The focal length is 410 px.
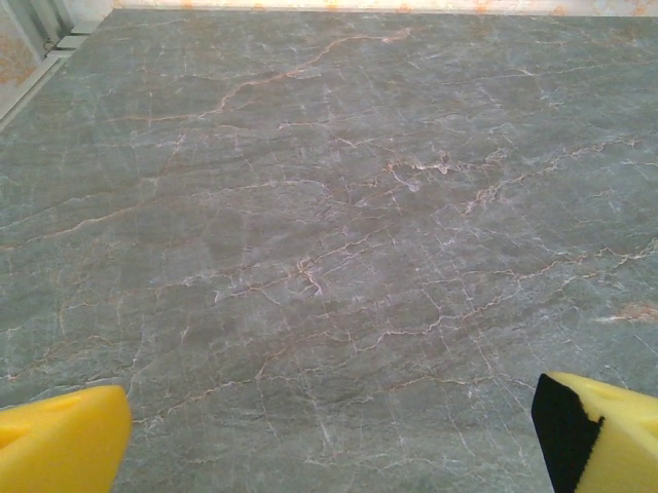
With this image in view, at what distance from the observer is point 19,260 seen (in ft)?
0.687

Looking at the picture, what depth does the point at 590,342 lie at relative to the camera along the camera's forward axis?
17.5cm

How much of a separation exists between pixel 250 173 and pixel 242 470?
0.530 ft

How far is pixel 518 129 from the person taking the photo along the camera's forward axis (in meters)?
0.266

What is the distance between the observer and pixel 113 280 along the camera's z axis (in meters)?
0.200

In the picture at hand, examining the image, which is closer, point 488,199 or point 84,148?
point 488,199

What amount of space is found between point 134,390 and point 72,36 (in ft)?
1.299

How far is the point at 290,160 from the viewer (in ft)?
0.828

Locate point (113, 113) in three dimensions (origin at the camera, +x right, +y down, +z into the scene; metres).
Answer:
(-0.151, -0.096, 0.288)

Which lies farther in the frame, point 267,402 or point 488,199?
point 488,199

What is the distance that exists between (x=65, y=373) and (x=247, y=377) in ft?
0.259

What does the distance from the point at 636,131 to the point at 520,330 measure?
0.184 meters

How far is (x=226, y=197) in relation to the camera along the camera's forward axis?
0.767ft

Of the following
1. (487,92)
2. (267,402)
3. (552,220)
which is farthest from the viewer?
(487,92)

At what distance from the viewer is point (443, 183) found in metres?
0.237

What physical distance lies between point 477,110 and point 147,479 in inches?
11.14

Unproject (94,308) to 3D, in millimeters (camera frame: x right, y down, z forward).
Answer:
(-109, 29, 191)

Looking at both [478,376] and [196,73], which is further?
[196,73]

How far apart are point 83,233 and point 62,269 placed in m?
0.024

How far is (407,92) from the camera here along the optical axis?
11.64 inches

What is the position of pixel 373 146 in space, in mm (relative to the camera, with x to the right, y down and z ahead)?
(32, -65, 259)

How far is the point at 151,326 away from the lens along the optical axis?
18.5cm

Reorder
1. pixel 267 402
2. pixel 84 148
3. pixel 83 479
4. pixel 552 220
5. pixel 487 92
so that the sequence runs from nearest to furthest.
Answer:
pixel 83 479
pixel 267 402
pixel 552 220
pixel 84 148
pixel 487 92
